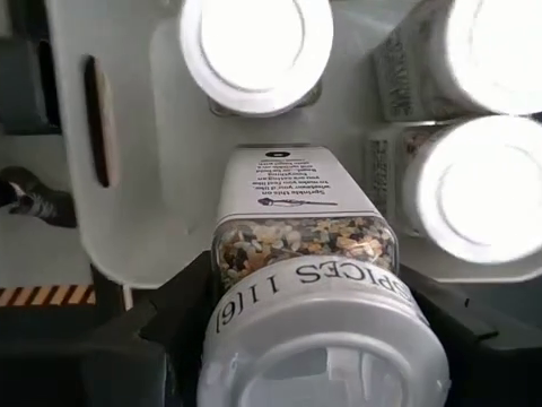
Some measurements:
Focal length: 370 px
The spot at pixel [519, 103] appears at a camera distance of 10.6 cm.
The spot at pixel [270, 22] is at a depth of 11.3 cm.
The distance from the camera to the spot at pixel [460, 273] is 14.6 cm.
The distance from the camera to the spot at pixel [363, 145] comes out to 20.5 cm.
